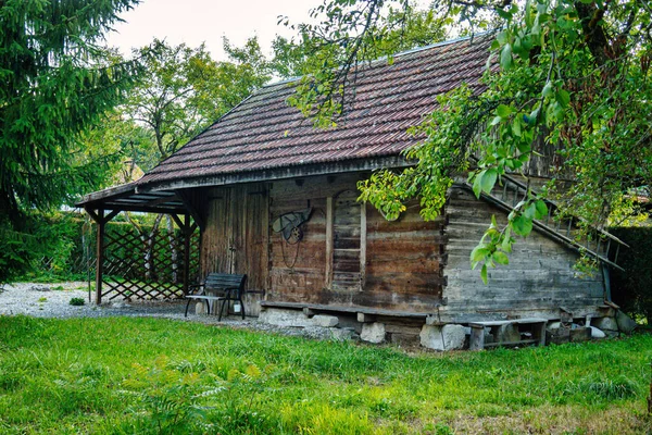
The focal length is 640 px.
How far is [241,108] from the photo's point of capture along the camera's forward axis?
54.7ft

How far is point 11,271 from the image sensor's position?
10.8m

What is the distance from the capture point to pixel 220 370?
6734mm

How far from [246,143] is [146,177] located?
2594mm

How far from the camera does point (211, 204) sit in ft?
48.3

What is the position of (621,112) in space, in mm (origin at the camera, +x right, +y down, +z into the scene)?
(2755, -979, 5992)

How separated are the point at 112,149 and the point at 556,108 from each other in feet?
80.8

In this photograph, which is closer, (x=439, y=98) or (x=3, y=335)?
(x=439, y=98)

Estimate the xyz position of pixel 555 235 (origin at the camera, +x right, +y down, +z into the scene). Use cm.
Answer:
(397, 31, 1109)

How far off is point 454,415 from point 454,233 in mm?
4693

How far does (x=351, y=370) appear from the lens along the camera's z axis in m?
7.32

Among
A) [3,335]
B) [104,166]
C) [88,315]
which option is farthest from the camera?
[88,315]

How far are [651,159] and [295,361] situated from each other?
4371mm

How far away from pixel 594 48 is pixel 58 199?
9.14 metres

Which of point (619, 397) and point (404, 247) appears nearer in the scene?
point (619, 397)

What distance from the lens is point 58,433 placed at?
16.2 ft

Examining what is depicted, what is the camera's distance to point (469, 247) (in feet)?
33.1

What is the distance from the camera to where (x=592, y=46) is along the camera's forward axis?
5852 mm

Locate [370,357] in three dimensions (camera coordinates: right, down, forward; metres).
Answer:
(0.54, 1.71, 7.86)

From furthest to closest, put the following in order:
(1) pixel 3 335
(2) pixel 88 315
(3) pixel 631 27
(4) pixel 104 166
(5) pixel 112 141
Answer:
(5) pixel 112 141
(2) pixel 88 315
(4) pixel 104 166
(1) pixel 3 335
(3) pixel 631 27

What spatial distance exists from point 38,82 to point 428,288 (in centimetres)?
692

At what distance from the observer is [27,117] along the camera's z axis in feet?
32.2

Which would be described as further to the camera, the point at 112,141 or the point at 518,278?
the point at 112,141
